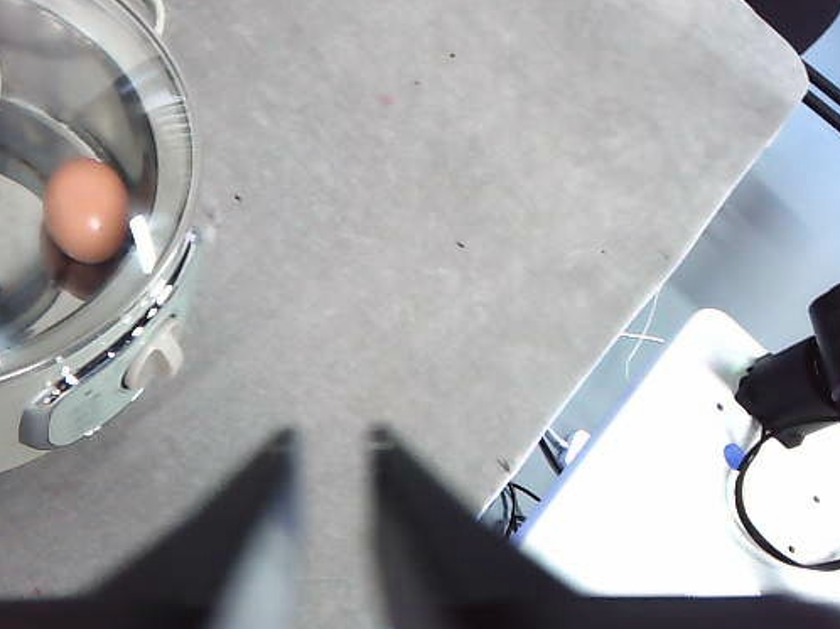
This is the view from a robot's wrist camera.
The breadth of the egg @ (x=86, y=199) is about 41 millimetres.
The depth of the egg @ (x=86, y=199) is 383 millimetres.
